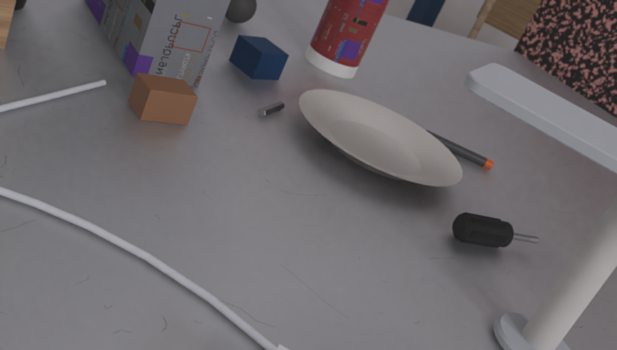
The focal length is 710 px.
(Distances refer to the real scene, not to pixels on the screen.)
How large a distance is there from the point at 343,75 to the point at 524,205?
0.260 m

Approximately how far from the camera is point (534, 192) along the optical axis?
0.767 meters

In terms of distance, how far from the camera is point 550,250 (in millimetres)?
646

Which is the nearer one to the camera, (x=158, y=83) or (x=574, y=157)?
(x=158, y=83)

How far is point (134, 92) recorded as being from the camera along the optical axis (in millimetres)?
543

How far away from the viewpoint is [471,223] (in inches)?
22.47

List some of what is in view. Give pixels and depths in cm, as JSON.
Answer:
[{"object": "plate", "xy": [380, 138], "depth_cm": 70.2}, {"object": "pen", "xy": [465, 152], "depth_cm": 76.2}, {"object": "block", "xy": [258, 57], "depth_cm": 70.2}]

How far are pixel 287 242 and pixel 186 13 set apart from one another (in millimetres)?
228

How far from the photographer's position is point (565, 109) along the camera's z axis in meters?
0.449

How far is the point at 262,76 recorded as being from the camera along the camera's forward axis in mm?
719

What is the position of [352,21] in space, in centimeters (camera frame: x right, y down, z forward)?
(5.0, -17.3, 80.6)

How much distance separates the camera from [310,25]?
0.992 meters

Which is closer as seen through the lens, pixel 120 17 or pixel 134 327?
pixel 134 327

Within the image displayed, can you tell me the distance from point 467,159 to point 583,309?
0.327 metres

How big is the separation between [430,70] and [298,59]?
0.965 ft

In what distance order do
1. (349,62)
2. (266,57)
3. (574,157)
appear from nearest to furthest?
(266,57) < (349,62) < (574,157)

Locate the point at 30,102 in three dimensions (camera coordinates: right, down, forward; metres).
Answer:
(-0.189, -0.049, 0.484)

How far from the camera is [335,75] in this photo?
0.835m
